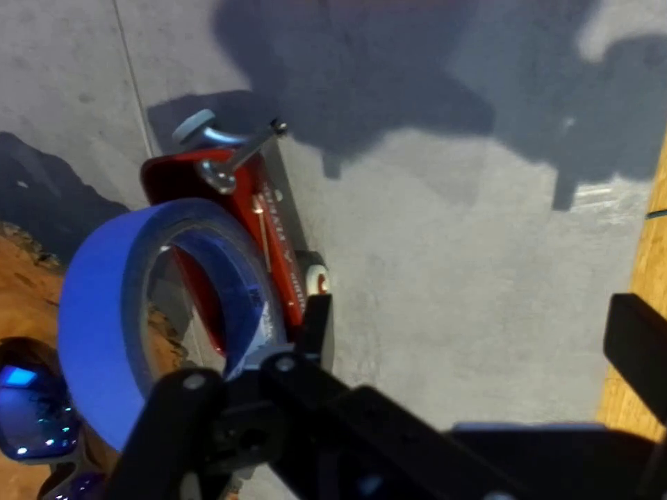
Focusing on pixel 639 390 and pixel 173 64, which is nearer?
pixel 639 390

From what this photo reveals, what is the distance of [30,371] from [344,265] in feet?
0.707

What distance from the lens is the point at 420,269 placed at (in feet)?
0.785

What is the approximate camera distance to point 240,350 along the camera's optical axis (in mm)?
232

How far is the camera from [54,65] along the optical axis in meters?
0.245

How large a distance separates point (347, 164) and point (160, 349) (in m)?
0.119

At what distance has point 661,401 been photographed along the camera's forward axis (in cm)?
12.5

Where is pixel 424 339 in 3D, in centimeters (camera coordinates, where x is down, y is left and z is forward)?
(4.6, -4.7, 25.7)

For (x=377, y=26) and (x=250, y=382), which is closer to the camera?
(x=250, y=382)

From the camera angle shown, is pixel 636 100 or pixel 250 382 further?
pixel 636 100

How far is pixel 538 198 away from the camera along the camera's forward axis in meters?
0.207

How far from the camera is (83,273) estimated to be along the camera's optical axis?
164mm

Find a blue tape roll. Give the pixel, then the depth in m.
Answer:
(97, 323), 0.157 m

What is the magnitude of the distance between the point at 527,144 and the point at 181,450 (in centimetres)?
16.9

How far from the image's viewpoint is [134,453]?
0.091m

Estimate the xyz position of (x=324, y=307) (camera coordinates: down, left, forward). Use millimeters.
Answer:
(17, 2, 145)

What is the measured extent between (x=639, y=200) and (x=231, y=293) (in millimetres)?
178

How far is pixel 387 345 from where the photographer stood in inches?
10.48
